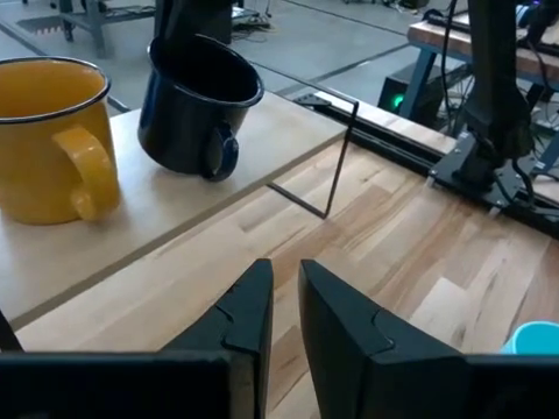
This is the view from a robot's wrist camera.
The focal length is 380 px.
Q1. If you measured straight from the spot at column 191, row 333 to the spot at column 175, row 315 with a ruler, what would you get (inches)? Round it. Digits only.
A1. 15

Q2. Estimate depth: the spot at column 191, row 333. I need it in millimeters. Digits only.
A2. 62

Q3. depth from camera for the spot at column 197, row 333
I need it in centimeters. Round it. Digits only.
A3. 6

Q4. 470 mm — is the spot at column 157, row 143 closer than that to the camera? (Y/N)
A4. Y

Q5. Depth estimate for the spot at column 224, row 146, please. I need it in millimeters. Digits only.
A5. 314

